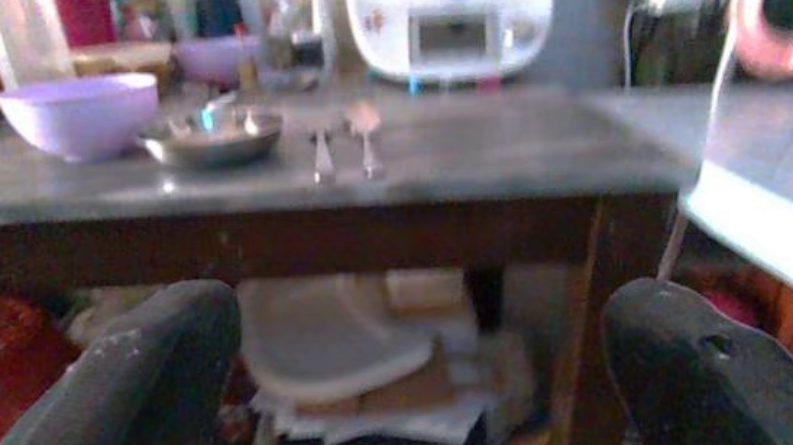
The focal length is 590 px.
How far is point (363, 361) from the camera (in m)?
0.88
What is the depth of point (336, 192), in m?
0.46
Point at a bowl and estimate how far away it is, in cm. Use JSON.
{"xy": [75, 111], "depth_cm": 51.7}
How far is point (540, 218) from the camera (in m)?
0.48
